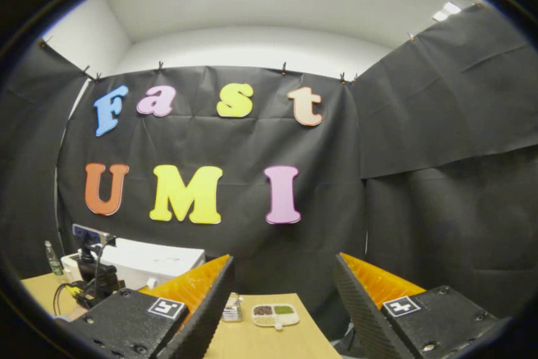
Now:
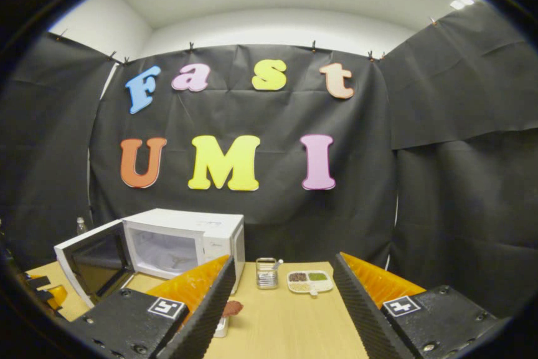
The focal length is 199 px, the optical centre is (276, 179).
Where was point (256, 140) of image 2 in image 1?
[219, 171]
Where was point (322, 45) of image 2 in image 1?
[292, 68]
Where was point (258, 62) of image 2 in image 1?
[225, 86]
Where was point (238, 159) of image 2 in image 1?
[200, 191]
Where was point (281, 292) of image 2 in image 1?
[246, 325]
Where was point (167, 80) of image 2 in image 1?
[133, 101]
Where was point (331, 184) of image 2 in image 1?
[296, 217]
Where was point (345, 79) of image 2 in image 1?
[314, 104]
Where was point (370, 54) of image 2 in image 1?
[342, 76]
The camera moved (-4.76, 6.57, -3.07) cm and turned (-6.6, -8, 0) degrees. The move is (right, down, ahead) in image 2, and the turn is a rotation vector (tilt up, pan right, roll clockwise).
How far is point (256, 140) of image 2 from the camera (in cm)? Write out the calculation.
Same point in image 1: (219, 171)
Lens distortion: too large to triangulate
Depth ~ 96.0 cm
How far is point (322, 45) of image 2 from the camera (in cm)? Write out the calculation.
Same point in image 1: (292, 68)
Lens distortion: too large to triangulate
Depth ~ 103.1 cm
